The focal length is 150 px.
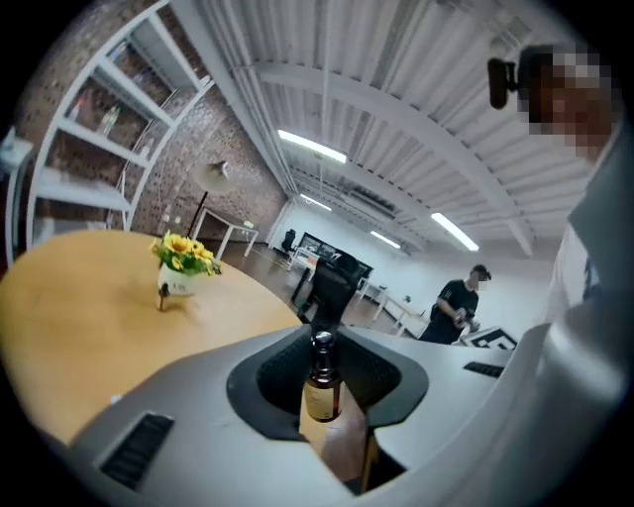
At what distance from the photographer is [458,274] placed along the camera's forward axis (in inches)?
126.73

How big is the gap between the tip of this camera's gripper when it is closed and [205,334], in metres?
0.415

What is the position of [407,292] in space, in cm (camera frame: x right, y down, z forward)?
(305.3, 149.4, 467.2)

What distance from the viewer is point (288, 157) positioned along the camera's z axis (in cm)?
391.6

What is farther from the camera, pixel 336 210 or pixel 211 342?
pixel 336 210

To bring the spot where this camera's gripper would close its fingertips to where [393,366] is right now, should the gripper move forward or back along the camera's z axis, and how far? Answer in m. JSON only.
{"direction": "back", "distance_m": 0.051}

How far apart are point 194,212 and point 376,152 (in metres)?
3.441

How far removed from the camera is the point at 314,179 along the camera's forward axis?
174.54 inches

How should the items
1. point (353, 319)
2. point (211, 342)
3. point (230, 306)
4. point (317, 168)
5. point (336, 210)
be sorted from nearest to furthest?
point (211, 342)
point (230, 306)
point (353, 319)
point (317, 168)
point (336, 210)

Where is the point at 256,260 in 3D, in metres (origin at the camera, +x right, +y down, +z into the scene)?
(-1.647, 0.286, 3.678)

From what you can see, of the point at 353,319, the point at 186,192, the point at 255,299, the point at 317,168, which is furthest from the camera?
the point at 317,168

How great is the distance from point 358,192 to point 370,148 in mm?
1656

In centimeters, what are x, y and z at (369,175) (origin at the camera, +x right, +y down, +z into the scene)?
(104.0, -157.6, 290.1)

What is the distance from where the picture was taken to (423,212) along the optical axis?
2.903 metres

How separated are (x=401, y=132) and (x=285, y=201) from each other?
5.193 metres

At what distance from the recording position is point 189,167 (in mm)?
1687

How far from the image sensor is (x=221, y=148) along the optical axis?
203.2 cm

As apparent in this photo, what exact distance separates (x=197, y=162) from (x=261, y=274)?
240.6 cm

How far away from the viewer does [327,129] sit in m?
2.269

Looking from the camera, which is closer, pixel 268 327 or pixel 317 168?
pixel 268 327

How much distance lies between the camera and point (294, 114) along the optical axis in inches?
85.72

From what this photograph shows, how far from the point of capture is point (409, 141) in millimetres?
1663

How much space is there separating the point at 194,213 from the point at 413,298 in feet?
20.330

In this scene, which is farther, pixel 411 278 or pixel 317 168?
pixel 411 278

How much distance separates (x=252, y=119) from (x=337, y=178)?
254.8 cm

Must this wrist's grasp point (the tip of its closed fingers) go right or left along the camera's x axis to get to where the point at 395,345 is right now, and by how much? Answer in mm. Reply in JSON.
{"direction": "right", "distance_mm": 34}

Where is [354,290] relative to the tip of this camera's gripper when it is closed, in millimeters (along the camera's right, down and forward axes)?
(241, 244, 940)
